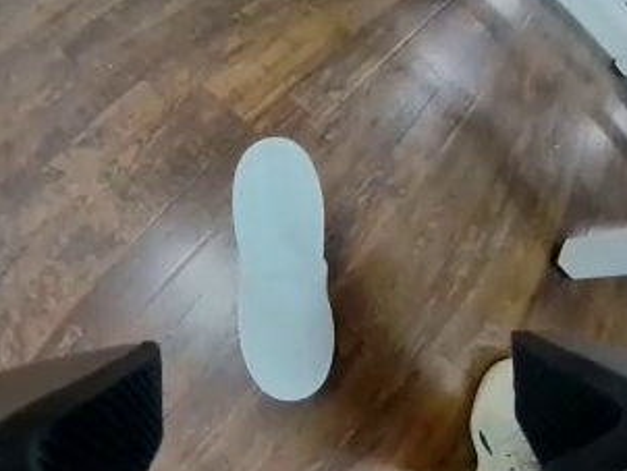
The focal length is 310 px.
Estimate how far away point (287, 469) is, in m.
0.320
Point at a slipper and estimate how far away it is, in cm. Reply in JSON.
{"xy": [283, 266], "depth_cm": 37.9}
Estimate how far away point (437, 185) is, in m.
0.484
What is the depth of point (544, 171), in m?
0.557
